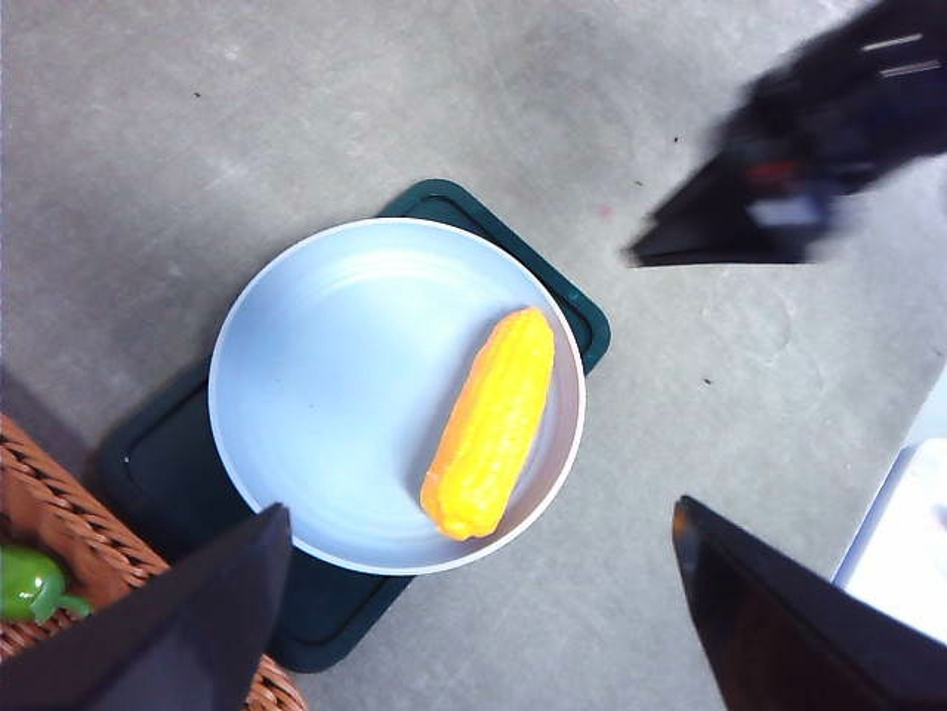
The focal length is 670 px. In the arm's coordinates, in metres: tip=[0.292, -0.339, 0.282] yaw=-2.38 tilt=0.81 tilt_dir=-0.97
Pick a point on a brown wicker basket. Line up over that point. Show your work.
Brown wicker basket: pixel (48, 511)
Going straight down, the gripper lands at: (412, 617)
Gap right in the image ≈ -0.159 m
Gap up in the image ≈ 0.038 m
Image right, in the arm's axes = (cos(yaw), sin(yaw)) = (cos(-2.38), sin(-2.38)) = (-0.724, -0.690)
Image up, in the arm's axes = (-sin(yaw), cos(yaw)) = (0.690, -0.724)
Move = gap right × image right + gap up × image up = -0.159 × (-0.724, -0.690) + 0.038 × (0.690, -0.724) = (0.141, 0.082) m
New position = tip + move = (0.292, -0.339) + (0.141, 0.082) = (0.433, -0.257) m
Distance to move = √(0.141² + 0.082²) = 0.163 m
Lined up to begin with (within 0.02 m)? 0.163 ≥ 0.02, so no
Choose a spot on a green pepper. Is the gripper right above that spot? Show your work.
Green pepper: pixel (31, 576)
Going straight down, the gripper lands at: (412, 617)
Gap right in the image ≈ -0.163 m
Gap up in the image ≈ 0.012 m
Image right, in the arm's axes = (cos(yaw), sin(yaw)) = (cos(-2.38), sin(-2.38)) = (-0.724, -0.690)
Image up, in the arm's axes = (-sin(yaw), cos(yaw)) = (0.690, -0.724)
Move = gap right × image right + gap up × image up = -0.163 × (-0.724, -0.690) + 0.012 × (0.690, -0.724) = (0.126, 0.104) m
New position = tip + move = (0.292, -0.339) + (0.126, 0.104) = (0.418, -0.235) m
Distance to move = √(0.126² + 0.104²) = 0.163 m
Lined up (within 0.02 m)? 0.163 ≥ 0.02, so no
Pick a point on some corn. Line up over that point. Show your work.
Corn: pixel (494, 421)
Going straight down, the gripper lands at: (412, 617)
Gap right in the image ≈ 0.037 m
Gap up in the image ≈ 0.091 m
Image right, in the arm's axes = (cos(yaw), sin(yaw)) = (cos(-2.38), sin(-2.38)) = (-0.724, -0.690)
Image up, in the arm's axes = (-sin(yaw), cos(yaw)) = (0.690, -0.724)
Move = gap right × image right + gap up × image up = 0.037 × (-0.724, -0.690) + 0.091 × (0.690, -0.724) = (0.036, -0.091) m
New position = tip + move = (0.292, -0.339) + (0.036, -0.091) = (0.328, -0.430) m
Distance to move = √(0.036² + (-0.091)²) = 0.098 m
Lined up to begin with (within 0.02 m)? 0.098 ≥ 0.02, so no
